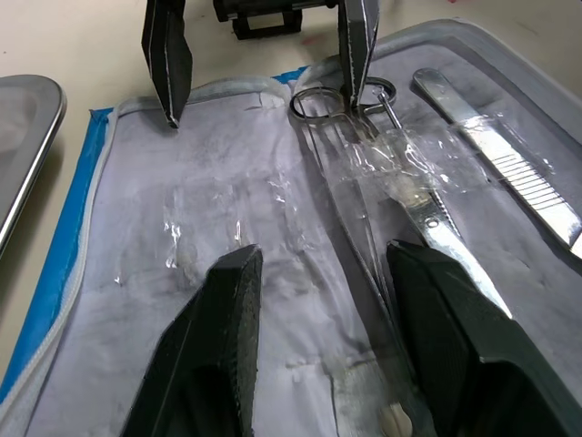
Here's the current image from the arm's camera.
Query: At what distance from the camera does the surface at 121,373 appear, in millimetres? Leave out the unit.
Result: 89
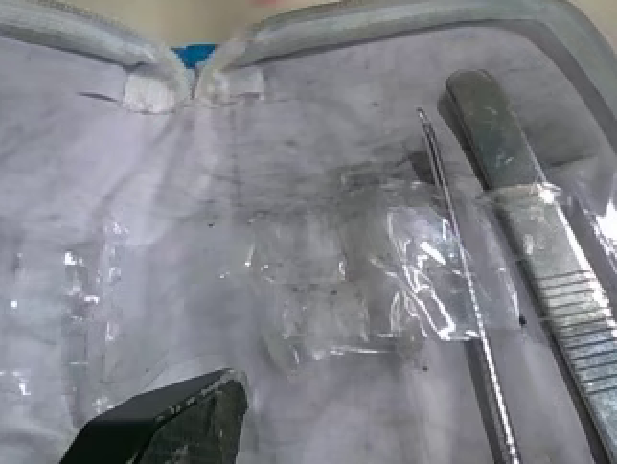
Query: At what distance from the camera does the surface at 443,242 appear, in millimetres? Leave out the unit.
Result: 116
